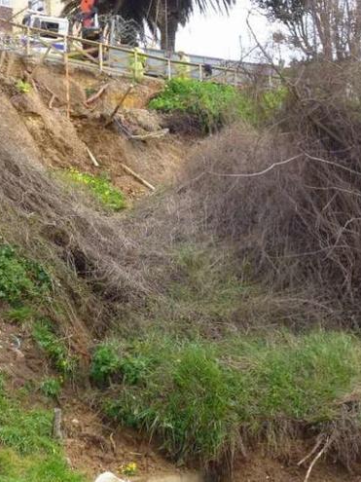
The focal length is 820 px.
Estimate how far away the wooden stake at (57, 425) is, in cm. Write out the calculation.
Opposite edges: (58, 407), (58, 439)
Actual span ≈ 36.3 cm
Span in pixels = 439 - 407 = 32 px
Depth = focal length · actual span / span in pixels = 820 · 36.3 / 32 = 930.2 cm
